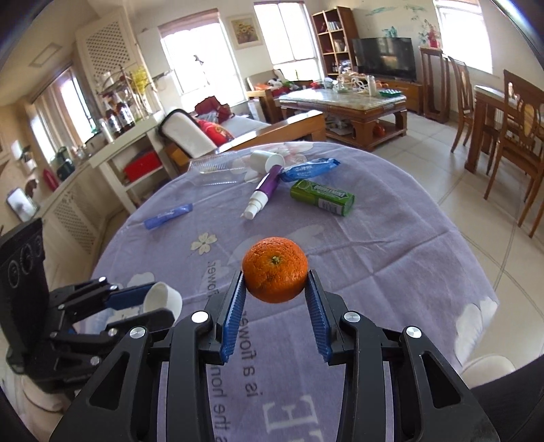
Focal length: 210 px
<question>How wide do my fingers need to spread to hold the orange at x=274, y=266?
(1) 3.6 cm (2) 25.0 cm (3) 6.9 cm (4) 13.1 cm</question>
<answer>(1)</answer>
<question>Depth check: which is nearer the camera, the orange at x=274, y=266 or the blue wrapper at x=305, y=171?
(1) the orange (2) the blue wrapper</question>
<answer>(1)</answer>
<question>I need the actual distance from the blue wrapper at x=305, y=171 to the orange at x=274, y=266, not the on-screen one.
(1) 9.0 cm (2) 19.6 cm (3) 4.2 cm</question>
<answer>(2)</answer>
